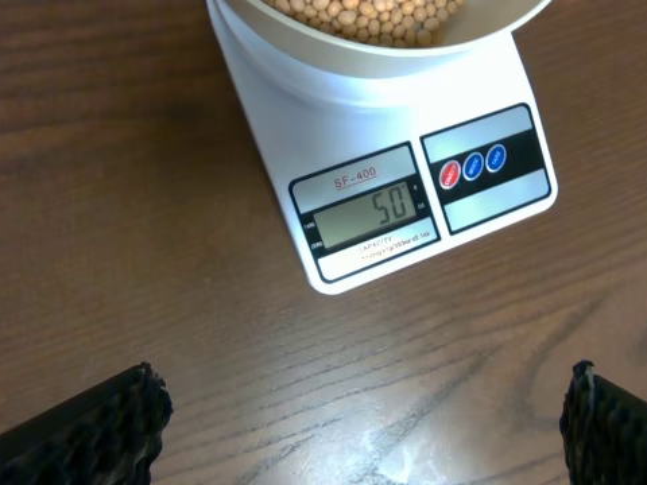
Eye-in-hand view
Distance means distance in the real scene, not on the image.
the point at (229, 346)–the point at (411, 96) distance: 16.0 centimeters.
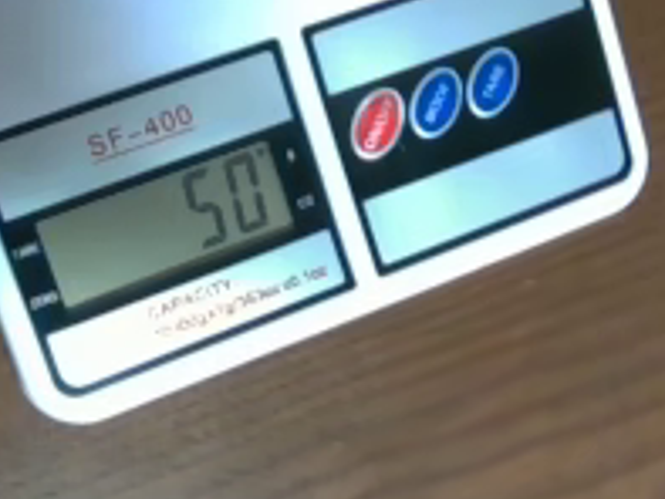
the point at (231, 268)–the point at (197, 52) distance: 4.5 centimeters.
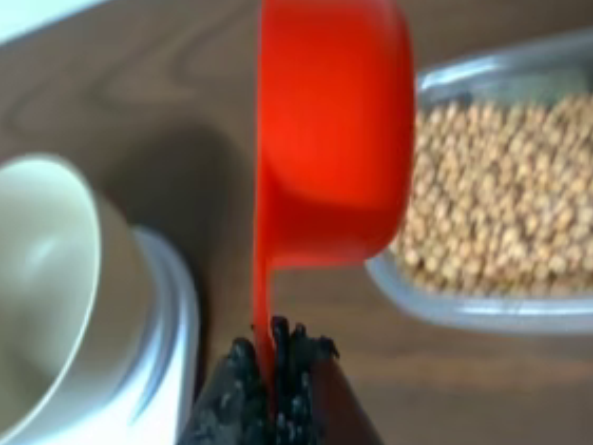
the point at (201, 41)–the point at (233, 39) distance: 3.1 centimeters.
